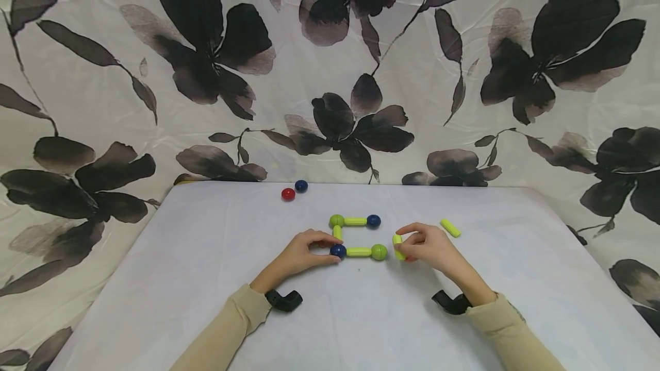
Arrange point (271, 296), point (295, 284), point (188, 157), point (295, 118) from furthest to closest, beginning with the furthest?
point (188, 157), point (295, 118), point (295, 284), point (271, 296)

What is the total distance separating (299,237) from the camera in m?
0.498

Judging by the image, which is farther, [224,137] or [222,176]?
[222,176]

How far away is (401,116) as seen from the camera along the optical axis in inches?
21.19

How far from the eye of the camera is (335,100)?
513 millimetres

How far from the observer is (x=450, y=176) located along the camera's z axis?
68.4 cm

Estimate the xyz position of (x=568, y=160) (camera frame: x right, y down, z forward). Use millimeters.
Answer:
(507, -59, 553)

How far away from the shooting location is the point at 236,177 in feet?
2.265

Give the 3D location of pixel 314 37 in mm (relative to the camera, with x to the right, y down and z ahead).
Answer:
(-41, -278, 426)

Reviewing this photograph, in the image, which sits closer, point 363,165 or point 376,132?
point 376,132

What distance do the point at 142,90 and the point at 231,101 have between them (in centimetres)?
15.8

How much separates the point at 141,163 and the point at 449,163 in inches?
27.84

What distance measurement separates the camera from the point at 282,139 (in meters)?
0.590

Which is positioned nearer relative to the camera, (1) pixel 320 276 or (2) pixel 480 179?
(1) pixel 320 276

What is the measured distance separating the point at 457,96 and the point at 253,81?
0.393m

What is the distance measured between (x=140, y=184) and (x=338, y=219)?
1.497 feet

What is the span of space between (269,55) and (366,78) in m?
0.183

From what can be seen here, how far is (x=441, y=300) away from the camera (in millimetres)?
418

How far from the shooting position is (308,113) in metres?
0.536

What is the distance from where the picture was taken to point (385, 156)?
632 mm

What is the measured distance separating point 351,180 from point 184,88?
0.442 meters

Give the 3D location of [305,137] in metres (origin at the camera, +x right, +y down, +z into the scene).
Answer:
(-0.076, -0.121, 0.582)

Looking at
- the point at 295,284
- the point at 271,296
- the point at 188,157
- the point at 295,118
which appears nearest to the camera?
the point at 271,296
